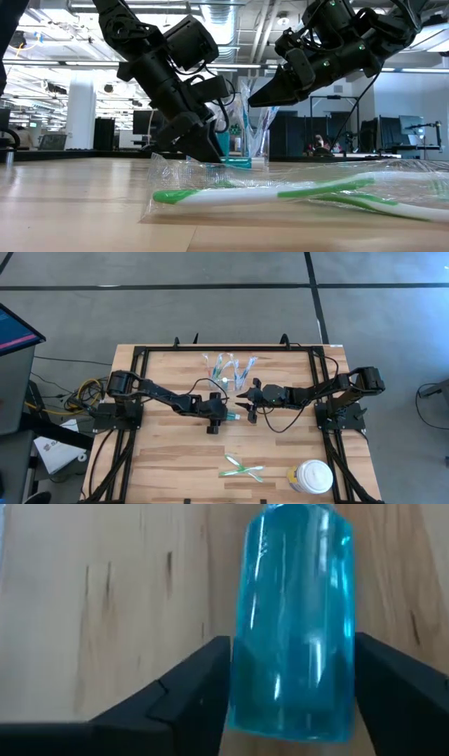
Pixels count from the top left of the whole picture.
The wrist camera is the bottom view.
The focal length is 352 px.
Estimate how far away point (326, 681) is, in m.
0.088
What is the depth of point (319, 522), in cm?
9.8
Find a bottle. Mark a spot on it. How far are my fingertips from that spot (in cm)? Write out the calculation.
Where the fingertips would meet: at (294, 644), depth ≈ 11.0 cm
Bottle: at (291, 639), depth ≈ 8.9 cm
Forward = object depth − fingertip depth = 8.9 − 11.0 = -2.1 cm
Right of the fingertips ≈ -0.3 cm
Down from the fingertips ≈ -0.5 cm
Straight-line distance = √(forward² + right² + down²) = √((-2.1)² + (-0.3)² + (-0.5)²) = 2.2 cm
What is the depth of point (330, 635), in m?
0.091
